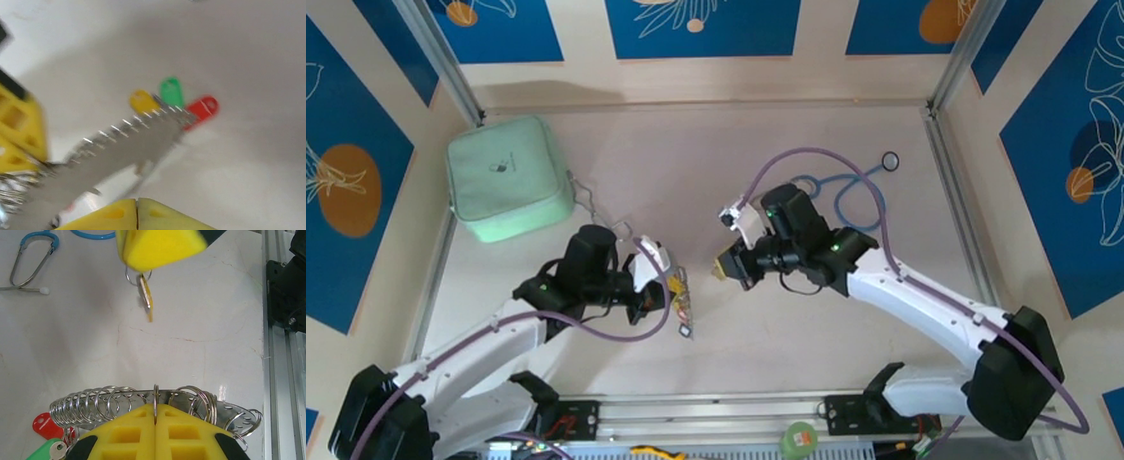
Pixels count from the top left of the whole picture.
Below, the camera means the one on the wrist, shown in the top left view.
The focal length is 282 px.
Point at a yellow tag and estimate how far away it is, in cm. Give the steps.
Position in the image: (141, 100)
Edge pixels: (134, 111), (152, 95)
Size in the image = sqrt((152 - 134)^2 + (111 - 95)^2) = 24 px
Actual size: about 2.6 cm
Distance = focal length * actual size / size in the image = 282 * 2.6 / 24 = 30.6 cm
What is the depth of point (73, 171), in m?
0.164
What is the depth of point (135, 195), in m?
0.272
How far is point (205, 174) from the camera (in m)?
0.256
